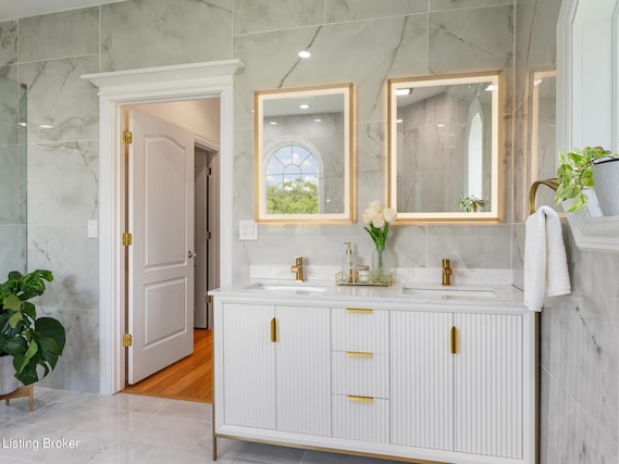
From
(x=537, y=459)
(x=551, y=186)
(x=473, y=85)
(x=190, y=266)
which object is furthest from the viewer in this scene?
(x=190, y=266)

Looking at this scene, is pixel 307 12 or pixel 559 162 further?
pixel 307 12

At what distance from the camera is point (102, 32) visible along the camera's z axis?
106 inches

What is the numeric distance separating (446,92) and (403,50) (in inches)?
13.6

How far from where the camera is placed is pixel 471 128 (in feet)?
7.00

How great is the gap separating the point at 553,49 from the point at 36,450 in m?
2.99

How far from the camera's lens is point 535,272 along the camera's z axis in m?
1.35

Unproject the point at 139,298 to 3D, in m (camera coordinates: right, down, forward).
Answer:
(-1.24, 0.48, 2.93)

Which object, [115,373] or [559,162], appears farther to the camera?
[115,373]

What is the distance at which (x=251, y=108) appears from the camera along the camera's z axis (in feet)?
8.02

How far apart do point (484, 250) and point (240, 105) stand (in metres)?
1.64

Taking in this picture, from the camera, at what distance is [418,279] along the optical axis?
221 cm

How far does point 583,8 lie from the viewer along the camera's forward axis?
1196 mm

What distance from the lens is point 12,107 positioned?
111 inches

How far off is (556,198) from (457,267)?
3.54ft

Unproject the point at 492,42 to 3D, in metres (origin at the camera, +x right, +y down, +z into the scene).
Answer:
(0.96, -1.00, 2.13)

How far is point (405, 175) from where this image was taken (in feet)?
7.28

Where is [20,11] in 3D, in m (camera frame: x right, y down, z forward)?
(-2.00, -1.53, 2.78)

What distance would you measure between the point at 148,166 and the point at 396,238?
1.94 meters

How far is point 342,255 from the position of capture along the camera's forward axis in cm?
231

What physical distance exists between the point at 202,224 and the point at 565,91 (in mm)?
3783

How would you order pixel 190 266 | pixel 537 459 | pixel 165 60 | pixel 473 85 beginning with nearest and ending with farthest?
pixel 537 459
pixel 473 85
pixel 165 60
pixel 190 266
